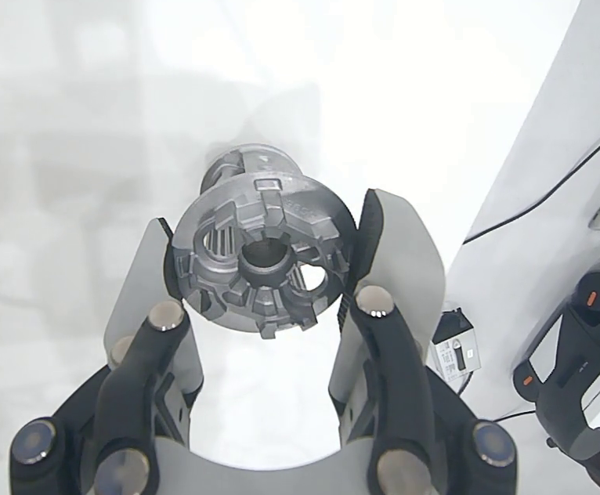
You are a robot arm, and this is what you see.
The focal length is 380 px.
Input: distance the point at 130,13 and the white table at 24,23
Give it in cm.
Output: ~3.6 cm.
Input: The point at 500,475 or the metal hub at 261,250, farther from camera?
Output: The metal hub at 261,250.
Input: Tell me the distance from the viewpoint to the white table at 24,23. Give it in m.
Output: ~0.114 m.
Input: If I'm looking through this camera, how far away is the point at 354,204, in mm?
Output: ~190 mm.
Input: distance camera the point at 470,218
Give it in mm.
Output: ~212 mm.
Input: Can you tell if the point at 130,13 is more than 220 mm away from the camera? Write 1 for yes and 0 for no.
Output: 0
